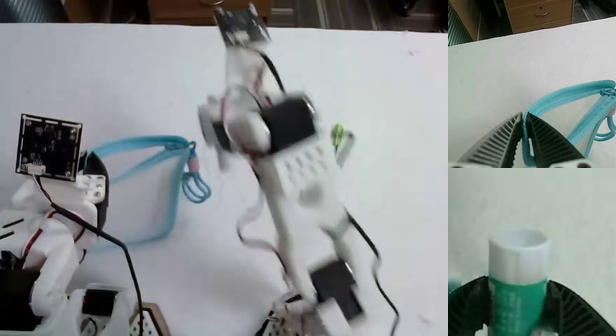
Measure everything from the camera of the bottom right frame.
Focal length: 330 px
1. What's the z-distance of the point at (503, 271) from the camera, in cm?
12.1cm
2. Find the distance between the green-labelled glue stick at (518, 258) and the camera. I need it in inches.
4.6in
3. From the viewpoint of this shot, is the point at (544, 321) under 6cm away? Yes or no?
no
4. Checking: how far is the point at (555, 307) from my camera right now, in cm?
12.3cm
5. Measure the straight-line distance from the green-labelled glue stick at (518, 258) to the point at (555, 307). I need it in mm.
23mm
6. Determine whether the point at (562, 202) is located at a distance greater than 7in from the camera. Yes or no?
yes
